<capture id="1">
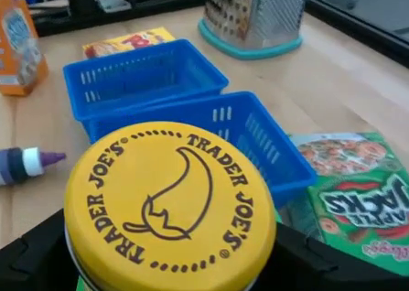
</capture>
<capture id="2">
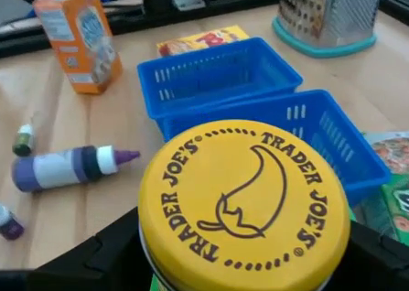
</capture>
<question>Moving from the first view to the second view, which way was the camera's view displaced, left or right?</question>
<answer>left</answer>
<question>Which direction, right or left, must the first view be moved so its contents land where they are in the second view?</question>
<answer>right</answer>
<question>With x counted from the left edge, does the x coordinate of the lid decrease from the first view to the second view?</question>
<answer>no</answer>
